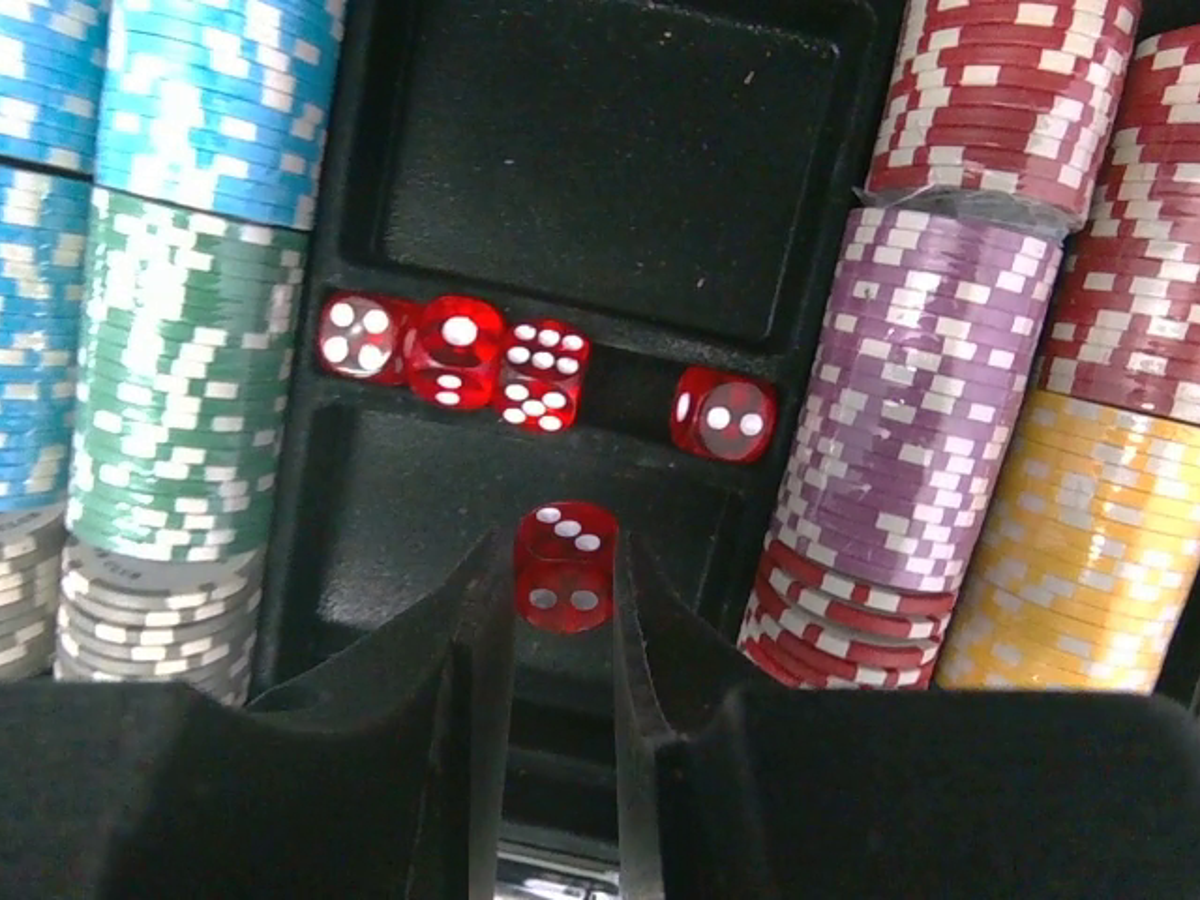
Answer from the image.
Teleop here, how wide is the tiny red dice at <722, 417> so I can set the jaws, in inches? About 0.8 in across.
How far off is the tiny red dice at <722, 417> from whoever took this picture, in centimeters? The depth is 16.8 cm.
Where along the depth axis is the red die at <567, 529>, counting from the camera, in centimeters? Close to 15.2 cm.
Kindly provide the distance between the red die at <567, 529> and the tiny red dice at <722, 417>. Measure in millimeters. I get 42 mm.
